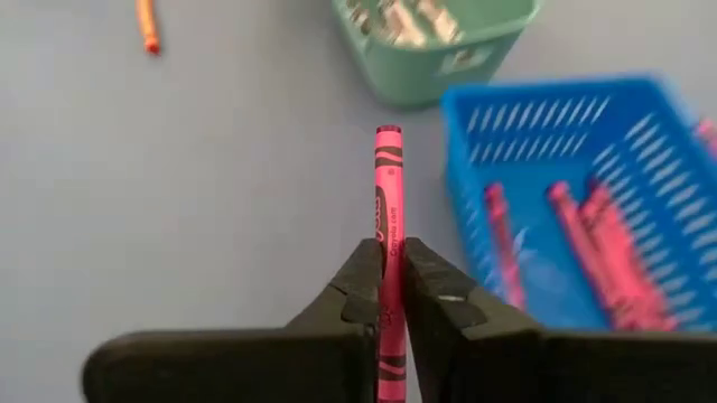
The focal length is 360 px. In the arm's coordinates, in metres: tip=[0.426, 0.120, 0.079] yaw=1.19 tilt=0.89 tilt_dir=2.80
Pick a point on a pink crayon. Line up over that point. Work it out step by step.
Pink crayon: at (389, 138)
Where the gripper would land: (385, 321)
Error right in the image ≈ 0.001 m
Error up in the image ≈ 0.030 m
Image right, in the arm's axes = (cos(yaw), sin(yaw)) = (cos(1.19), sin(1.19)) = (0.372, 0.928)
Image up, in the arm's axes = (-sin(yaw), cos(yaw)) = (-0.928, 0.372)
Move = error right × image right + error up × image up = 0.001 × (0.372, 0.928) + 0.030 × (-0.928, 0.372) = (-0.027, 0.012) m
Target = tip + move = (0.426, 0.120) + (-0.027, 0.012) = (0.399, 0.132) m
Distance to move = √((-0.027)² + 0.012²) = 0.030 m
Lined up to begin with (within 0.02 m)? 0.030 ≥ 0.02, so no
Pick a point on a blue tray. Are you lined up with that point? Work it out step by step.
Blue tray: at (536, 134)
Where the gripper would land: (385, 321)
Error right in the image ≈ 0.087 m
Error up in the image ≈ 0.094 m
Image right, in the arm's axes = (cos(yaw), sin(yaw)) = (cos(1.19), sin(1.19)) = (0.372, 0.928)
Image up, in the arm's axes = (-sin(yaw), cos(yaw)) = (-0.928, 0.372)
Move = error right × image right + error up × image up = 0.087 × (0.372, 0.928) + 0.094 × (-0.928, 0.372) = (-0.055, 0.116) m
Target = tip + move = (0.426, 0.120) + (-0.055, 0.116) = (0.371, 0.236) m
Distance to move = √((-0.055)² + 0.116²) = 0.128 m
Lined up (within 0.02 m)? 0.128 ≥ 0.02, so no
